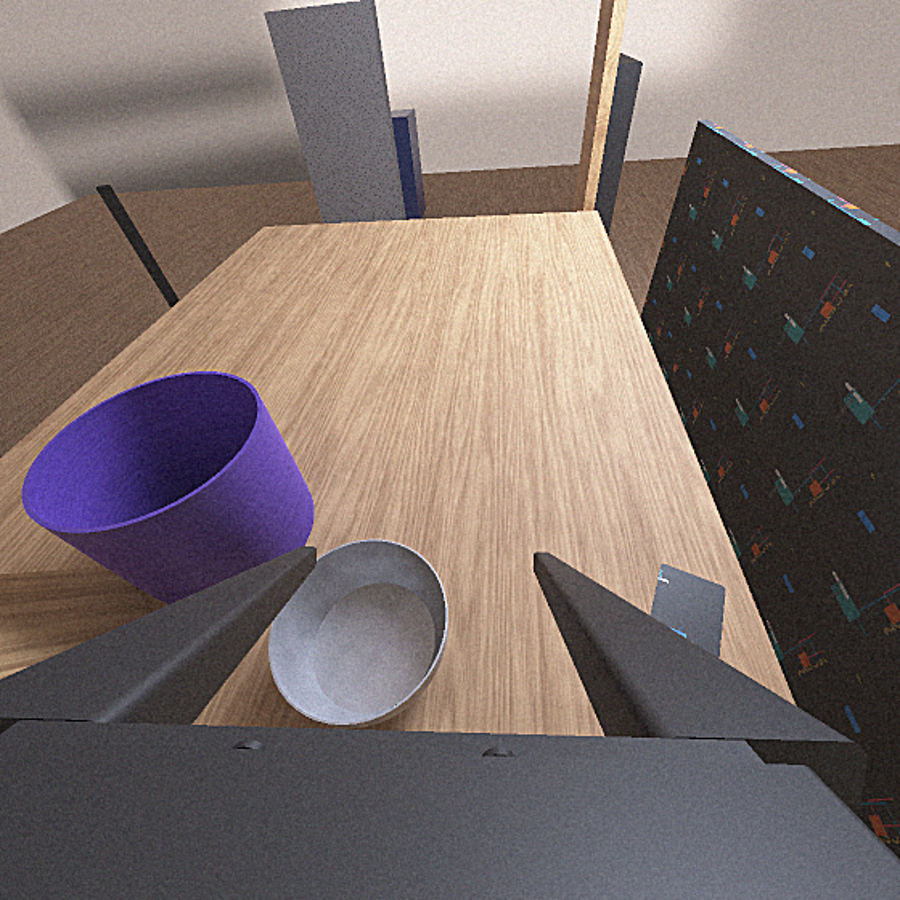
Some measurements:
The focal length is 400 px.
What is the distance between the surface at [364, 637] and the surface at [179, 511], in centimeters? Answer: 17.9 centimeters
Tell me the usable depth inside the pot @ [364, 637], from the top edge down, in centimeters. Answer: 5.4 centimeters
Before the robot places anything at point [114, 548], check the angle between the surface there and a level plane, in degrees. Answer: 90 deg
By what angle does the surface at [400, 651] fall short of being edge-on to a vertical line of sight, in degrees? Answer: 90 deg
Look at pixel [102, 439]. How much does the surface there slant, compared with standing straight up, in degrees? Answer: 0 deg
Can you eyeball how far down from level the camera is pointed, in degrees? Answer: 47 deg
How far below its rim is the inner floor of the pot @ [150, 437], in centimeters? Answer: 14.4 centimeters
